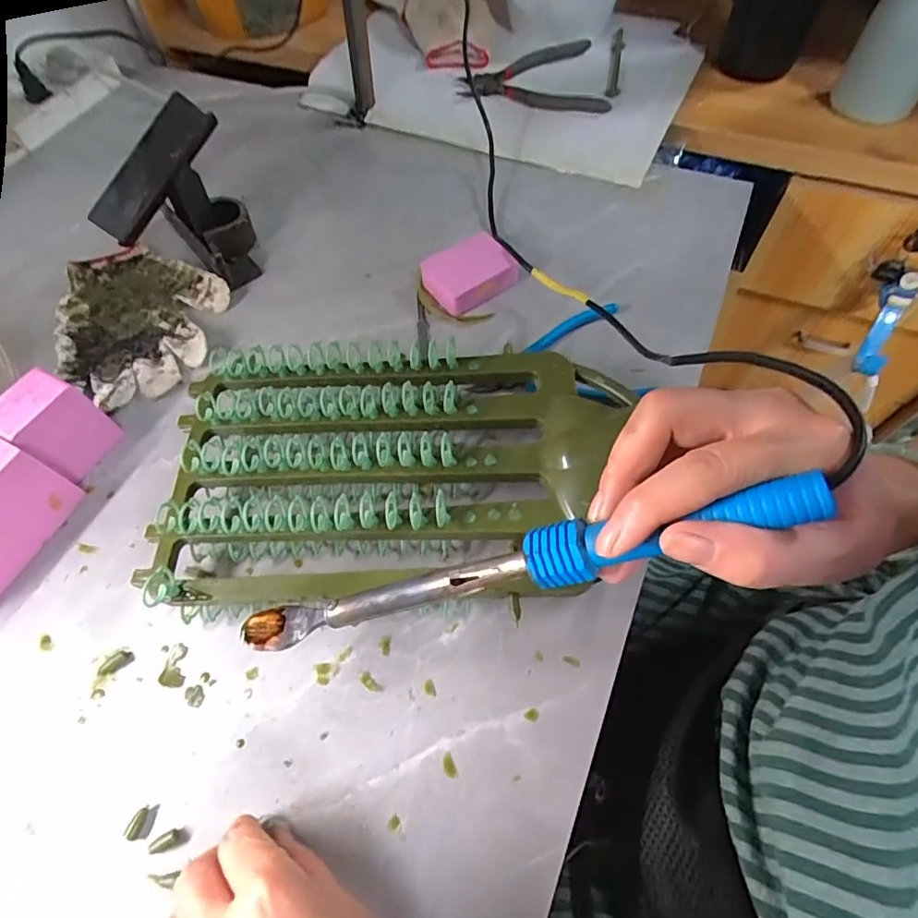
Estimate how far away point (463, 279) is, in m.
0.475
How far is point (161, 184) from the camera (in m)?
0.427
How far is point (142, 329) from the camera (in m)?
0.480
